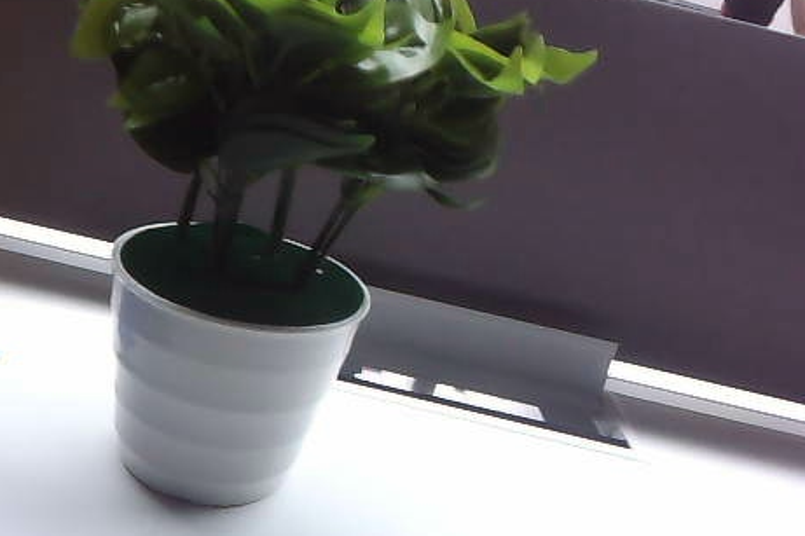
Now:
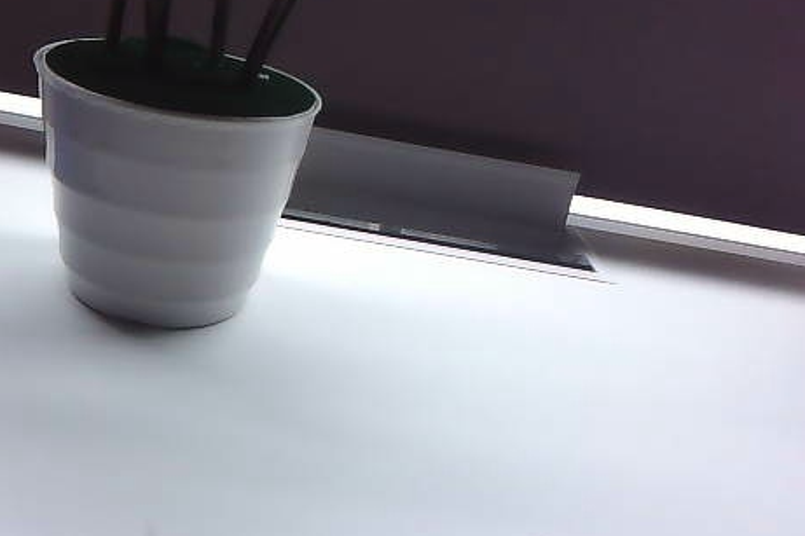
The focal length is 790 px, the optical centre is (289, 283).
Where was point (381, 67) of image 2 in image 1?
[426, 229]
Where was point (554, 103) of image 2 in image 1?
[594, 273]
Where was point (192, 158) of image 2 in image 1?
[245, 361]
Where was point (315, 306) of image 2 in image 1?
[351, 483]
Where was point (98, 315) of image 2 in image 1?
[144, 488]
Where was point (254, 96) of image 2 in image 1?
[307, 295]
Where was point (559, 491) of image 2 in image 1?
out of view
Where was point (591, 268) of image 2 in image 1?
[625, 443]
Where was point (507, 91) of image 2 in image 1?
[547, 259]
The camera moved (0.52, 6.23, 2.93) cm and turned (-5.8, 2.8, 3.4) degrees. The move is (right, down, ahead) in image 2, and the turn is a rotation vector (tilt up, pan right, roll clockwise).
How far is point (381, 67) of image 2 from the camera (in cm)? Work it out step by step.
Match in image 1: (426, 229)
Lens distortion: small
Corrected for the turn = (426, 229) rotated by (5.8, -2.8, -3.4) degrees = (382, 142)
Disparity in y = 142 − 67 = 75 px
Pixels from centre = 142 − 283 = -141 px
Depth = (focal length × move down − pixels from centre × move ahead) ÷ disparity = (790 × 6.23 − (-141) × 2.93) ÷ 75 = (4921.7 − (-413.13)) ÷ 75 = 5334.83 ÷ 75 = 71.1 cm
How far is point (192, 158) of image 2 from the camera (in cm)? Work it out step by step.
Match in image 1: (245, 361)
Lens distortion: small
Corrected for the turn = (245, 361) rotated by (5.8, -2.8, -3.4) degrees = (209, 285)
Disparity in y = 285 − 158 = 127 px
Pixels from centre = 285 − 283 = 2 px
Depth = (focal length × move down − pixels from centre × move ahead) ÷ disparity = (790 × 6.23 − 2 × 2.93) ÷ 127 = (4921.7 − 5.86) ÷ 127 = 4915.84 ÷ 127 = 38.7 cm
